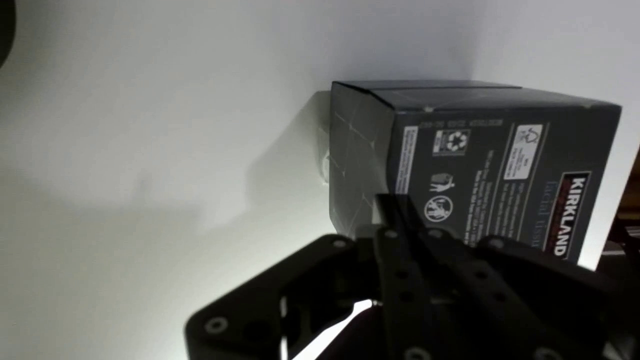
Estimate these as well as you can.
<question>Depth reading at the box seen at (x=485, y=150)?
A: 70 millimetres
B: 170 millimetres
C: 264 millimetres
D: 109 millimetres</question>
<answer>B</answer>
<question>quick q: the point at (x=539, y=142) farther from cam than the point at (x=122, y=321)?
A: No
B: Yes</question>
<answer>A</answer>
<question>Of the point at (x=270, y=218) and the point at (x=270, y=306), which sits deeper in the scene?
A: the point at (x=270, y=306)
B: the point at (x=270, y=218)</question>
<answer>B</answer>
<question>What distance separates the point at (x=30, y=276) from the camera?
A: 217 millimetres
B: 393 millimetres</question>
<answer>B</answer>
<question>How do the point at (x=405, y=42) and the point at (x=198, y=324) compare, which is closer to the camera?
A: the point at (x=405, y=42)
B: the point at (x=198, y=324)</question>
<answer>B</answer>
